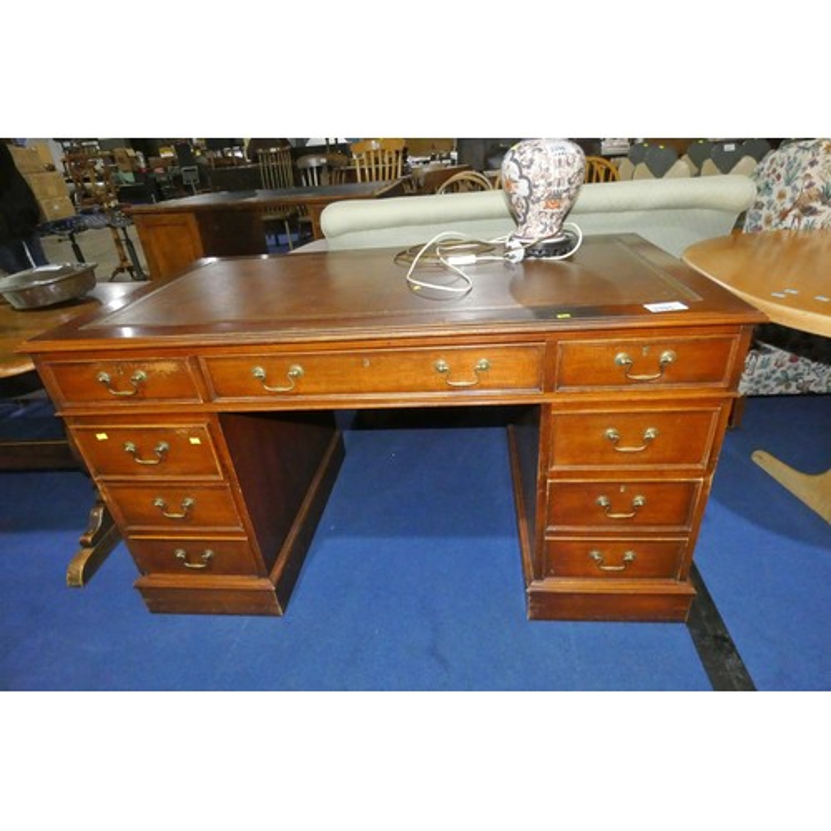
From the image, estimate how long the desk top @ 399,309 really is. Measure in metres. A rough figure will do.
1.6 m
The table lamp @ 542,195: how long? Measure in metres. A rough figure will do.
0.3 m
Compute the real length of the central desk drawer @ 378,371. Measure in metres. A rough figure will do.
0.7 m
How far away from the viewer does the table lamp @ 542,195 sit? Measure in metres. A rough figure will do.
1.5 m
